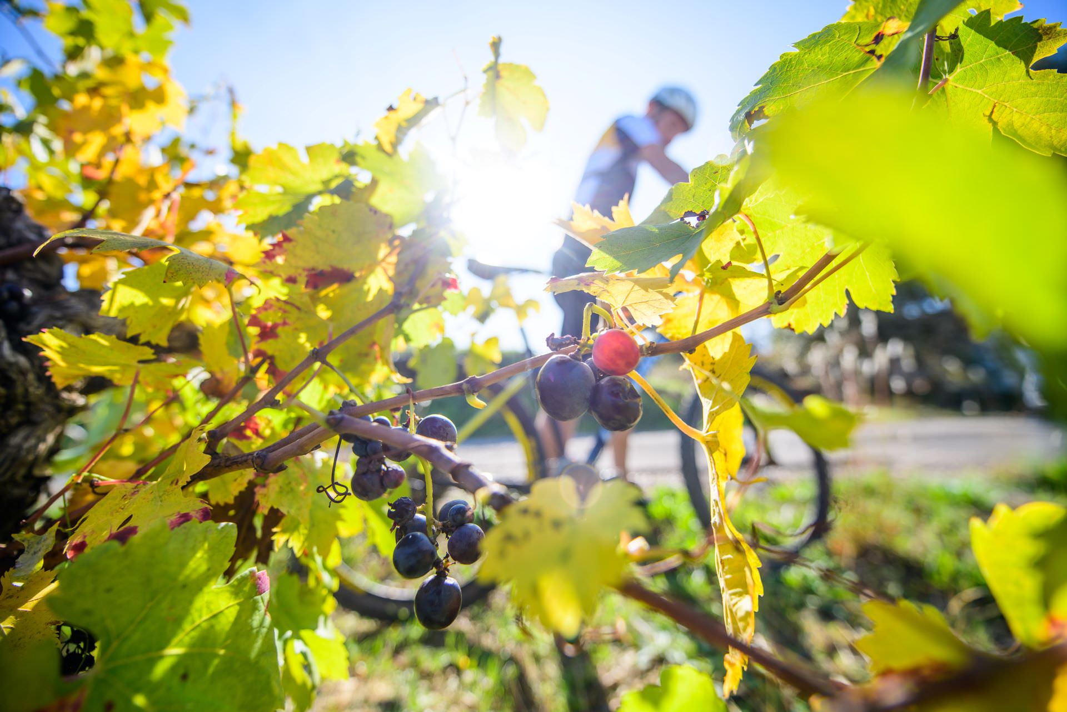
I need the actual distance from the dark purple grape at column 564, row 387 to the grapevine branch at column 459, row 389, not the on-screen one.
~2.8 cm
What is the longest measurement of the yellow grape leaf at column 720, row 466?
~9.5 cm
Looking at the bunch of dark grapes at column 426, row 557, how wide is it?
~2.4 cm
Can the hand, opened 2.7 cm, get around the dark purple grape at column 564, row 387?
Yes
